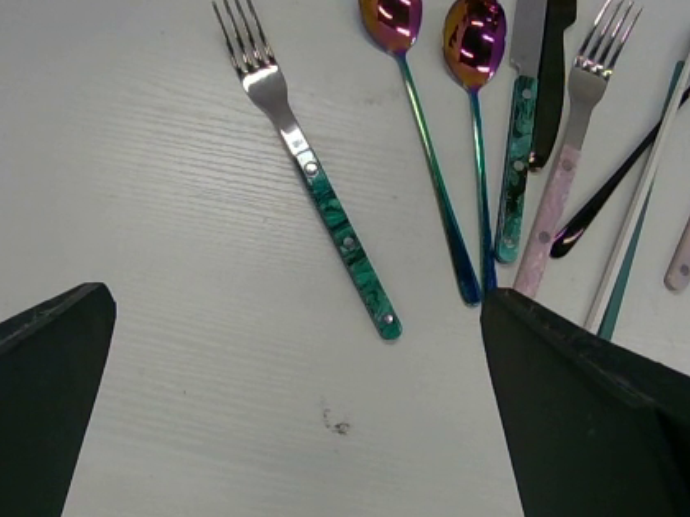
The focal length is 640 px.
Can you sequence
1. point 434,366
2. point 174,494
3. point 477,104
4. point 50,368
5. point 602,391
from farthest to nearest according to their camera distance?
point 477,104, point 434,366, point 174,494, point 50,368, point 602,391

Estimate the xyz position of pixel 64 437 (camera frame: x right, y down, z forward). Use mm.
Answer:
(-54, 35, 123)

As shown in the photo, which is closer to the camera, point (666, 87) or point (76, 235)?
point (76, 235)

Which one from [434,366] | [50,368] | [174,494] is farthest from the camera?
[434,366]

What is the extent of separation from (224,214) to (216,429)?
11.4cm

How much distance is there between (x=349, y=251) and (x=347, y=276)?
0.01 metres

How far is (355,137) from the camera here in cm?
36.7

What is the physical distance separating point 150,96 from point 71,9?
0.07 metres

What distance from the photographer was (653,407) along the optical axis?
0.08 meters

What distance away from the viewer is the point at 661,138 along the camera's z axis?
15.09 inches

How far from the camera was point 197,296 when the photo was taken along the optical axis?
0.34 meters

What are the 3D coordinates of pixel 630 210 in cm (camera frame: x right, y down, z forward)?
(16.6, -2.8, 37.8)

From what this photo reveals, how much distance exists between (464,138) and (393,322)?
0.12 meters

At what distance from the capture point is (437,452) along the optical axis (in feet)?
1.14

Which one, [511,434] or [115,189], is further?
[115,189]

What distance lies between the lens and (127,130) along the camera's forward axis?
350 mm

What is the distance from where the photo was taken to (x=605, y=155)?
0.39 metres

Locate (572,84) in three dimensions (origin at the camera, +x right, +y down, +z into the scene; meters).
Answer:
(0.138, -0.106, 0.389)

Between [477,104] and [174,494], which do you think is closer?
[174,494]

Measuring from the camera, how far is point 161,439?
329 millimetres

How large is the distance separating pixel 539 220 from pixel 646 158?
82 mm

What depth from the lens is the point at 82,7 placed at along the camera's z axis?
0.36m

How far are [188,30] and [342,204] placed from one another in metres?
0.14
